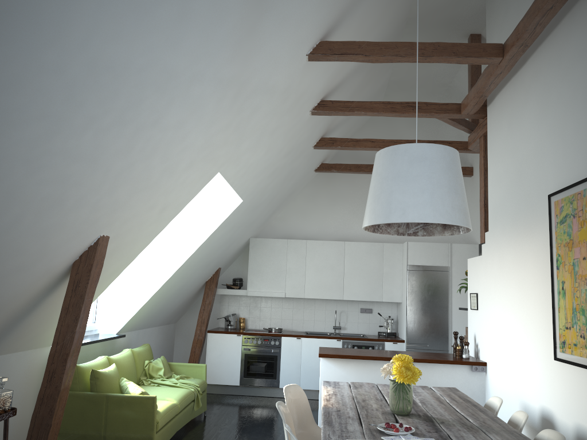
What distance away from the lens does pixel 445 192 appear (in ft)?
10.0

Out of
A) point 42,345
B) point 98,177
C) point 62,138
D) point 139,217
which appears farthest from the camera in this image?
point 42,345

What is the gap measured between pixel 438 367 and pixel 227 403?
10.3 ft

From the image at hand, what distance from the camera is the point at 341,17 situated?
4280 millimetres

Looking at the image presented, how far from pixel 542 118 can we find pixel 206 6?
9.02 ft

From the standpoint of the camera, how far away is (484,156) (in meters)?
5.55

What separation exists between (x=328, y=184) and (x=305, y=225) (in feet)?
2.59

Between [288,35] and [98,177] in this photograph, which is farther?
[288,35]

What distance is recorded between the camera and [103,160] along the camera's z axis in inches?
117

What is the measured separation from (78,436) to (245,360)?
136 inches

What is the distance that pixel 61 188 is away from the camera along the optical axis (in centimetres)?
283

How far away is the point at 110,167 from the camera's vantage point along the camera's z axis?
10.1ft

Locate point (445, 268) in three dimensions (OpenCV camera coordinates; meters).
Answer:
(2.24, 0.71, 7.50)

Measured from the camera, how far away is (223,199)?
6064mm

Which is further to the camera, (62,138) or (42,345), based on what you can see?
(42,345)

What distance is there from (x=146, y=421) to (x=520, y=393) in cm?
311

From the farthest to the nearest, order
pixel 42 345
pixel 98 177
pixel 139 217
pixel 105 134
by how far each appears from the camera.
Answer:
pixel 42 345, pixel 139 217, pixel 98 177, pixel 105 134

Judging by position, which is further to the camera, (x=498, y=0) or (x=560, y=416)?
(x=498, y=0)

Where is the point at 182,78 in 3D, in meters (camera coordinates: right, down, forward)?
(-0.66, -0.83, 2.99)

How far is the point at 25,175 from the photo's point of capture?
250cm

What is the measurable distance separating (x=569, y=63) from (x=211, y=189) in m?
3.50

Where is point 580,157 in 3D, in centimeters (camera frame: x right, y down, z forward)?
(189, -41, 334)

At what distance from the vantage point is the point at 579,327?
3.23m
